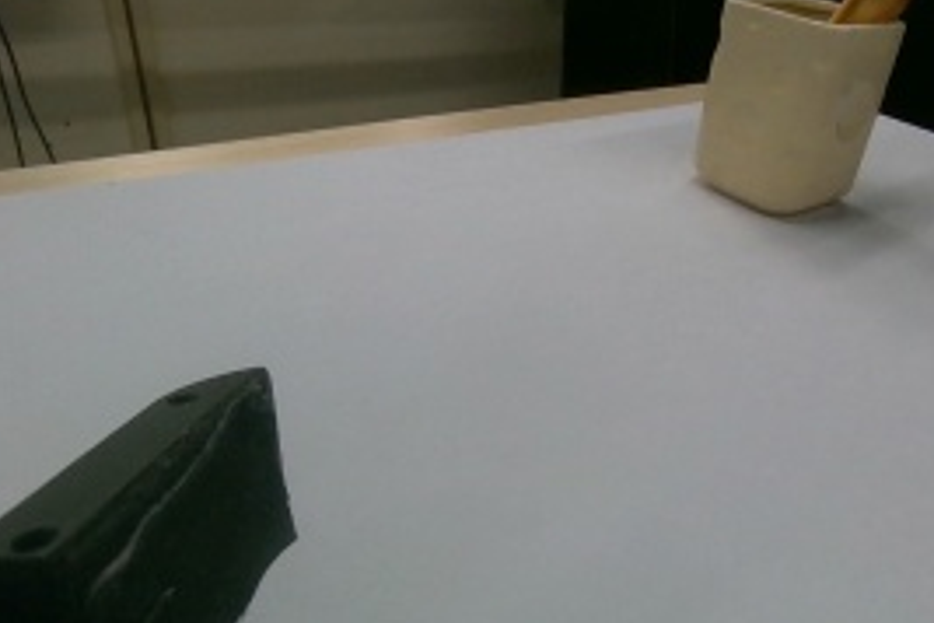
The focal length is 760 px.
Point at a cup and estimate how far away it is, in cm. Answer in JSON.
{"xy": [799, 75], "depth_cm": 40.0}
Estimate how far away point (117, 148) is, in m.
1.362
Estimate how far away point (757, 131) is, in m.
0.428
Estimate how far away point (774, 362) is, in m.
0.316
